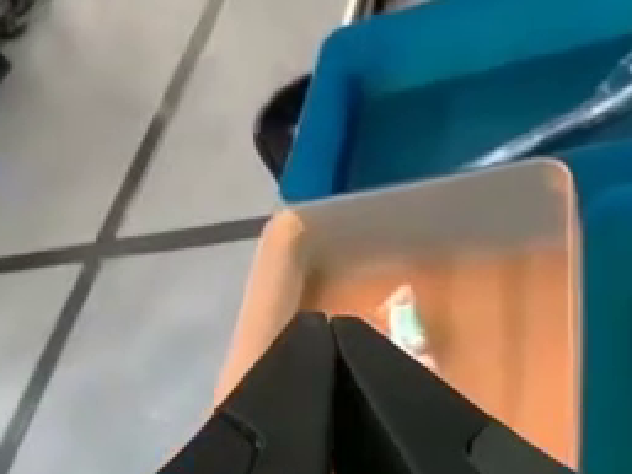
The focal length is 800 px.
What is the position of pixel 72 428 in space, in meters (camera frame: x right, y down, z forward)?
(-0.586, 0.461, 1.880)

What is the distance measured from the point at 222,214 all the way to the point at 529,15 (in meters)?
1.644

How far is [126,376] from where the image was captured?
1.920 m

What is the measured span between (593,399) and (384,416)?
331mm

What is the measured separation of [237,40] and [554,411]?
2.544 meters

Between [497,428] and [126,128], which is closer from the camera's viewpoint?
[497,428]

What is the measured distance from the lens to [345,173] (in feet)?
1.988

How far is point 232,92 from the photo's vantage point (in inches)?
101.82

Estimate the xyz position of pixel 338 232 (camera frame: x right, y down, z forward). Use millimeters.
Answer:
(13, -3, 518)

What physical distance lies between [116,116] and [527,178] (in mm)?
2604

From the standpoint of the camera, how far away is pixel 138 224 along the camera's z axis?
2332mm

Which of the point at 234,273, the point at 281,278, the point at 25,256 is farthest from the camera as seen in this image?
the point at 25,256

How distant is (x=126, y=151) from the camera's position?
105.33 inches

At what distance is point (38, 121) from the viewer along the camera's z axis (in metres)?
3.178

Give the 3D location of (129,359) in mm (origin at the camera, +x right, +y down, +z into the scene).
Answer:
(-467, 305, 1957)

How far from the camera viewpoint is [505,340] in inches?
17.86

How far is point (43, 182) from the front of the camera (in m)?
2.796

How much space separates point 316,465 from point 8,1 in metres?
4.576

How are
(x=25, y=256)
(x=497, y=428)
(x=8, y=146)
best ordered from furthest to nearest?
(x=8, y=146), (x=25, y=256), (x=497, y=428)

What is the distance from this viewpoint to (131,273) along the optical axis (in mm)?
2191

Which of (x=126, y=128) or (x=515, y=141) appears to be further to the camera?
(x=126, y=128)

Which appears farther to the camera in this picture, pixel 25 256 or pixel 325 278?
pixel 25 256
